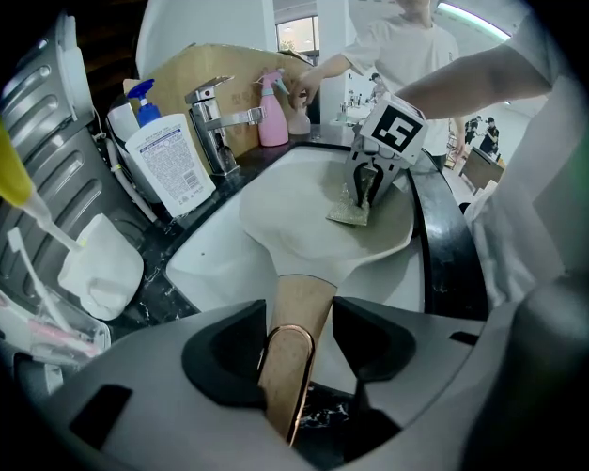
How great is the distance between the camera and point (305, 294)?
10.8 cm

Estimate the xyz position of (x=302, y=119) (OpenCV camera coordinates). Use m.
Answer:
(0.025, -0.395, 0.405)

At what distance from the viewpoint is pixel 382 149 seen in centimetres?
17.7

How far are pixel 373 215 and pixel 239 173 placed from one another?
0.958 feet

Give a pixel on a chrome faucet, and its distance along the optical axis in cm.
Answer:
(216, 121), 17.5 cm

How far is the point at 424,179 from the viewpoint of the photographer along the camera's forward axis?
22.8 cm

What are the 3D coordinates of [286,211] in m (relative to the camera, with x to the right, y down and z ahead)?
(-0.018, -0.050, 0.300)

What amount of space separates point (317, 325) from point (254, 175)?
27.7 centimetres

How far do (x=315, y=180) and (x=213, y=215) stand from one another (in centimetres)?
23.8

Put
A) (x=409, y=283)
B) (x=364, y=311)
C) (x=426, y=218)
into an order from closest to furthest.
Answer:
(x=364, y=311), (x=409, y=283), (x=426, y=218)

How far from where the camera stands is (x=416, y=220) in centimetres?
17.3

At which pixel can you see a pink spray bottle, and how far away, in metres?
(273,112), 0.305 metres

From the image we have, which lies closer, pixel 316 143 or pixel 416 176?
pixel 416 176

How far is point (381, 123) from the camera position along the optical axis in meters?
0.14

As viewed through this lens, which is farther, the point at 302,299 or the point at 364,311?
the point at 302,299

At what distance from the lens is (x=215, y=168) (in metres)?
0.26

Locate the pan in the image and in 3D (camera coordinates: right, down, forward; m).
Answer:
[304,225], at (0.021, -0.021, 0.293)

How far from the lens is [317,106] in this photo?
115.4cm

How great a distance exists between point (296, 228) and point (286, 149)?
0.23 m

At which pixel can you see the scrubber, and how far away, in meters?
[350,211], 0.283 meters

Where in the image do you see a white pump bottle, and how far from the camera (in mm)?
(170, 162), 146 mm

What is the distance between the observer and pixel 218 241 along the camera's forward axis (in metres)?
0.23
